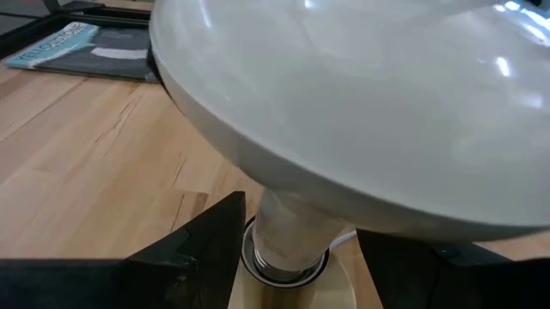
[request] At what distance from the camera does point [136, 160] appear? A rough figure will do.
[reply] around 265 millimetres
[request] At what distance from the camera does point [68, 42] appear? A rough figure will do.
[reply] around 428 millimetres
[request] At what distance from the camera does point [248, 296] appear? A rough figure will do.
[reply] around 179 millimetres
[request] At what distance from the camera does point [199, 206] appear? A rough figure will do.
[reply] around 231 millimetres
[request] At what distance from the camera does point [90, 215] appear? A rough figure will do.
[reply] around 220 millimetres
[request] At what distance from the camera does point [81, 119] appear? A rough figure will do.
[reply] around 306 millimetres
[request] please estimate depth for point [76, 78]
A rough figure will do.
[reply] around 369 millimetres
